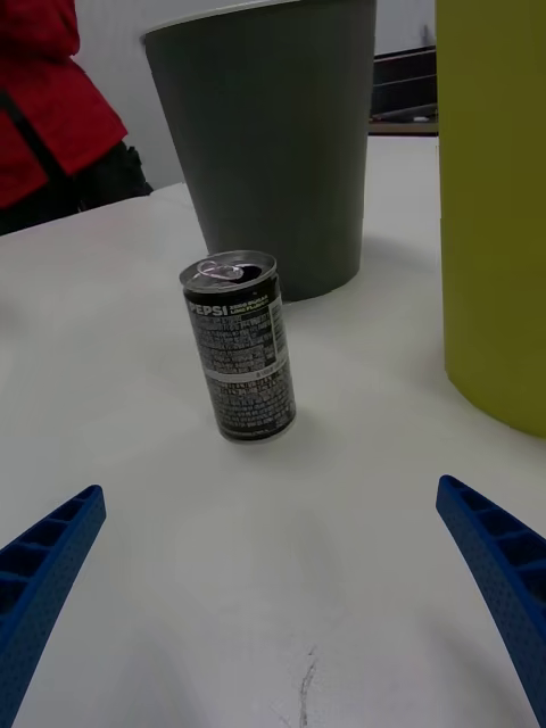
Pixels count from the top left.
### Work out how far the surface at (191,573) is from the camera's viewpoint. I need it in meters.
That's 0.202 m.

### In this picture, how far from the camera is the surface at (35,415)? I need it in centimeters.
About 32.1 cm from the camera.

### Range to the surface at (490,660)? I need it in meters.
It's about 0.161 m away.

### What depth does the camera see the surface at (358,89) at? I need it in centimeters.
Somewhere near 34.9 cm.

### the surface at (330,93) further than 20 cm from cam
yes

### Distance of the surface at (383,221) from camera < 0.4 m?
no

